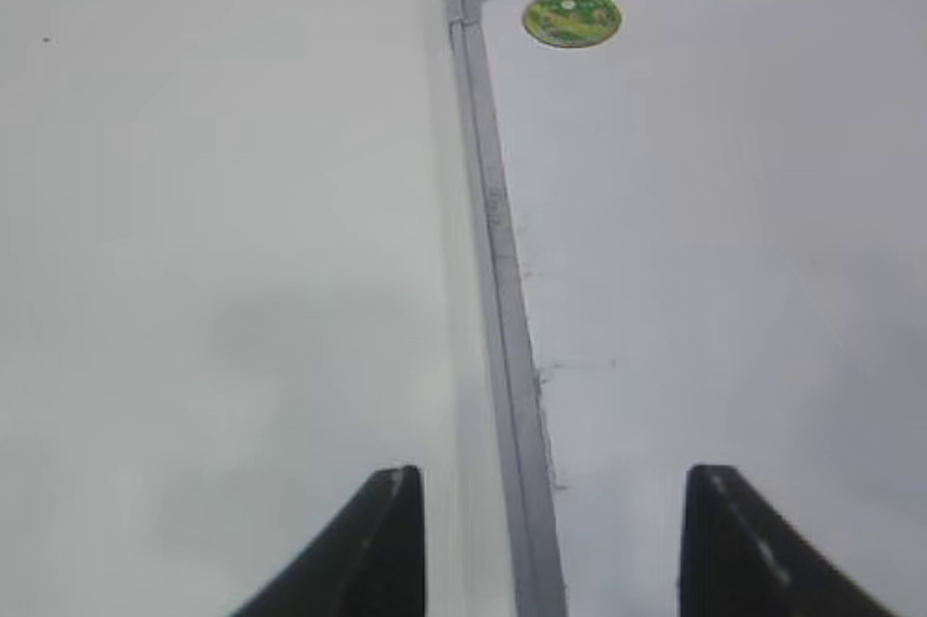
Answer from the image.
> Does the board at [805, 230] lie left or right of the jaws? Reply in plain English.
Horizontally, the board at [805, 230] is offset from the gripper to the right.
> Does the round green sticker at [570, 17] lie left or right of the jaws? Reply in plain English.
Horizontally, the round green sticker at [570, 17] is offset from the gripper to the right.
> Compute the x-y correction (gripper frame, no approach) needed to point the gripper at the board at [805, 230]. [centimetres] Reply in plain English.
The sideways and vertical offset from the gripper's axis to the board at [805, 230] is 12 cm right and 4 cm down.
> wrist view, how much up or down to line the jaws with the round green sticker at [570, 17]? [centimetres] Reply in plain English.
Relative to where the jaws point in the wrist view, the round green sticker at [570, 17] is 4 cm up.
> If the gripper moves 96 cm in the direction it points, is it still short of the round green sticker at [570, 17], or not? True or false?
false
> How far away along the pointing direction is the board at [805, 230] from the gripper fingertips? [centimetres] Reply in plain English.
The along-axis distance from the fingertips to the board at [805, 230] works out to 29 cm.
